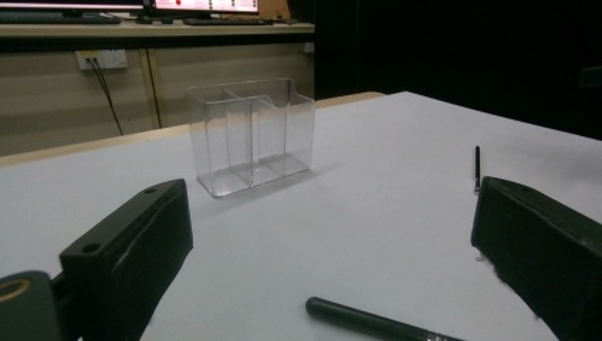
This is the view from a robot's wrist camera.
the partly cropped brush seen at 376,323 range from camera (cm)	18.4
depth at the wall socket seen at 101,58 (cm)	122.5
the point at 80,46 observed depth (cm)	89.7
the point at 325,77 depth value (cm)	155.1
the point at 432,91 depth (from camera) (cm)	125.3
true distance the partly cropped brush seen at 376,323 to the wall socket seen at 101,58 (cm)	144.5
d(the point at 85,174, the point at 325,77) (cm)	134.6
